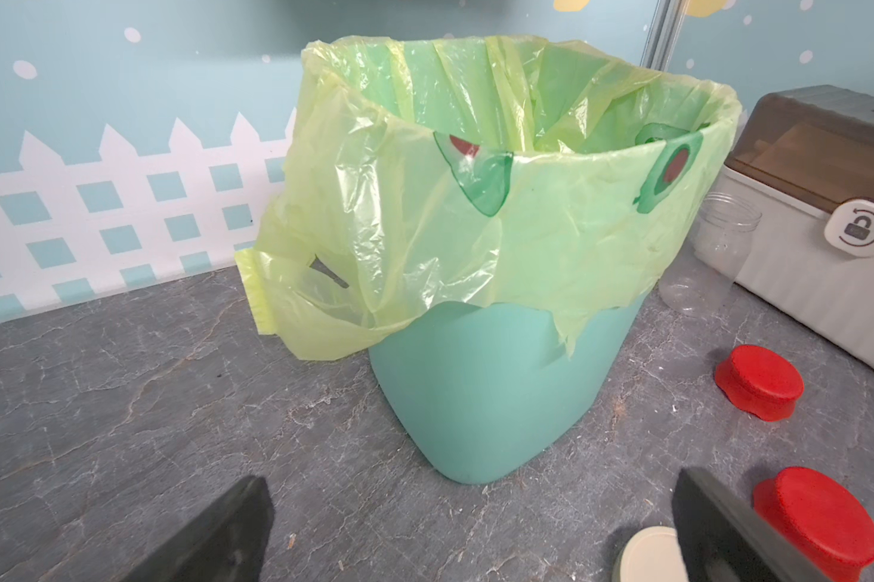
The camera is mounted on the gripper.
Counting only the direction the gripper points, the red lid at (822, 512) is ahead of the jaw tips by 12.2 centimeters.
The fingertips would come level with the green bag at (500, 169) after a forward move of 7.6 centimeters.
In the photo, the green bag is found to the right of the gripper.
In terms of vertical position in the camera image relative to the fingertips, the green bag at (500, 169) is further up.
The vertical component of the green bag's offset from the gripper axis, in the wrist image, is 5.6 centimeters up.
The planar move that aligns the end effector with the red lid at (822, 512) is 25.6 centimeters right and 18.6 centimeters down.
